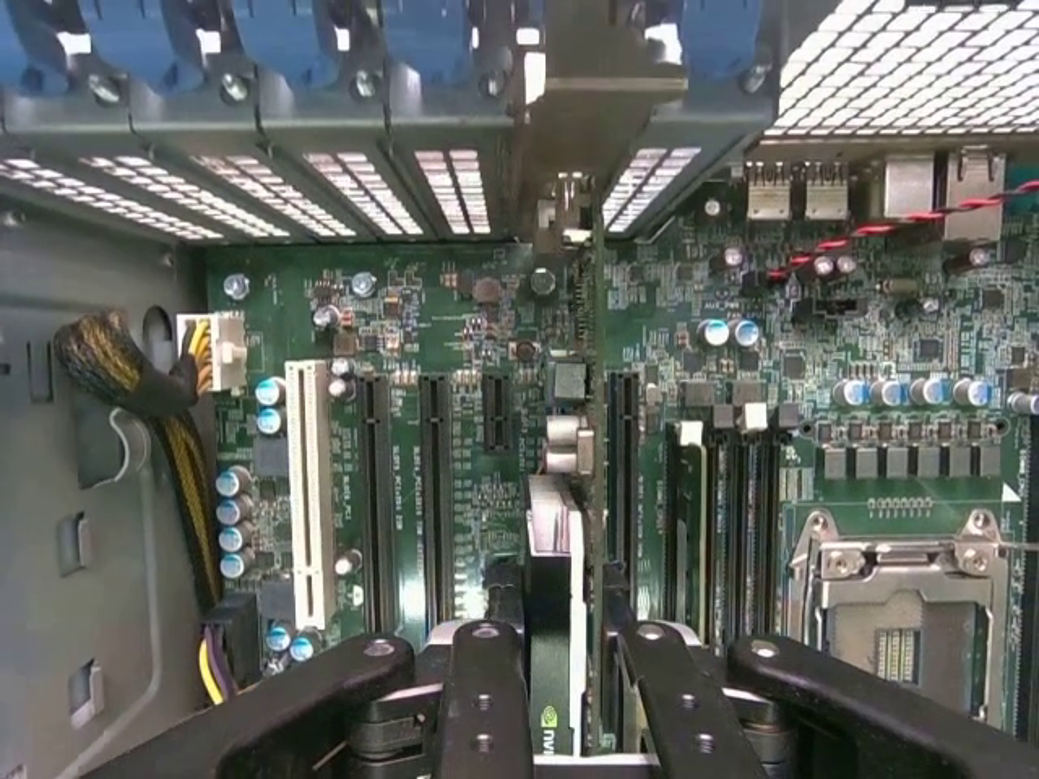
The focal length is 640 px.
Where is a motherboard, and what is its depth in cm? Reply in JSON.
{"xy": [817, 437], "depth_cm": 21.3}
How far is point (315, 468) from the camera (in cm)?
20.0
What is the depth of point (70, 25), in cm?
9.1
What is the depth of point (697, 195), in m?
0.204
